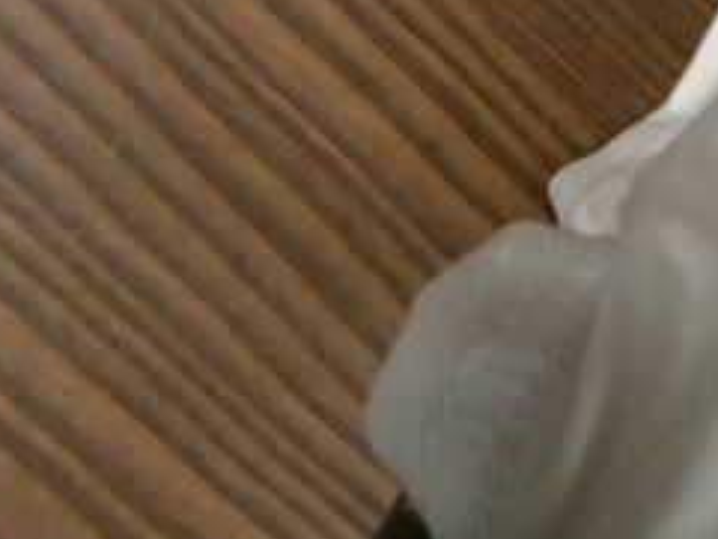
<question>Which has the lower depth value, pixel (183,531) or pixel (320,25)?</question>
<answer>pixel (320,25)</answer>
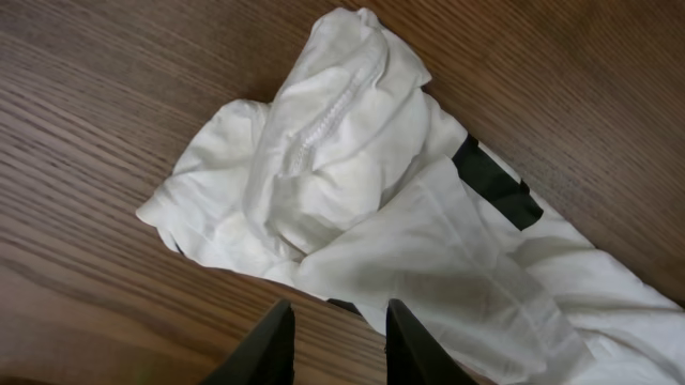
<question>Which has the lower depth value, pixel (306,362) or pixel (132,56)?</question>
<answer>pixel (132,56)</answer>
